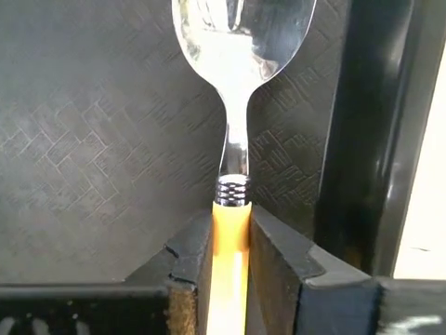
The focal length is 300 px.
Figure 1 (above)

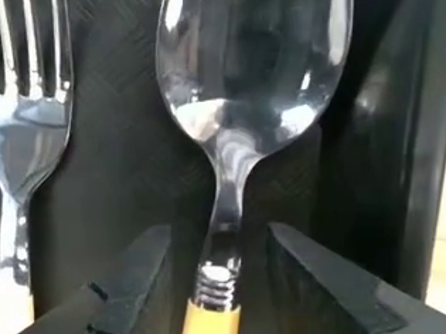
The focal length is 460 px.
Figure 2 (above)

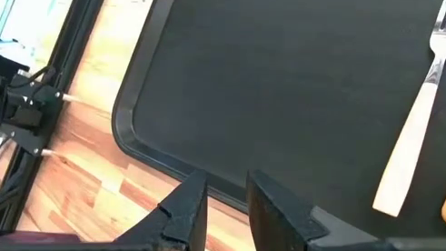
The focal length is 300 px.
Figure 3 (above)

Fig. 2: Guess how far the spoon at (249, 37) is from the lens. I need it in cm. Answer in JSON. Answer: {"answer_cm": 9.8}
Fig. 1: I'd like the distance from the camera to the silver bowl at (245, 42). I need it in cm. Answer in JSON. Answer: {"answer_cm": 9.2}
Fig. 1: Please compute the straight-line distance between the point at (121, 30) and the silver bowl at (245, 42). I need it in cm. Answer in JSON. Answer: {"answer_cm": 5.3}
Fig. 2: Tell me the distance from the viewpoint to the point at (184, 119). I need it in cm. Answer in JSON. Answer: {"answer_cm": 10.3}
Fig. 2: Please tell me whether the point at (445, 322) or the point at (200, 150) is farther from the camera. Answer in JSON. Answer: {"answer": "point at (200, 150)"}
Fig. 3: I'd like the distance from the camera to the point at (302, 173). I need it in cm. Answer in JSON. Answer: {"answer_cm": 28.9}
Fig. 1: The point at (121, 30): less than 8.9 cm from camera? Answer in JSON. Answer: {"answer": false}
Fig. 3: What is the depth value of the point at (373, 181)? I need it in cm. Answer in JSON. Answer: {"answer_cm": 25.9}
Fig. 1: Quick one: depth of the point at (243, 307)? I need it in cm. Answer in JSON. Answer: {"answer_cm": 10.3}
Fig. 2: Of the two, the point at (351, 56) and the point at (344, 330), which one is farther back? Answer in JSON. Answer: {"answer": "point at (351, 56)"}
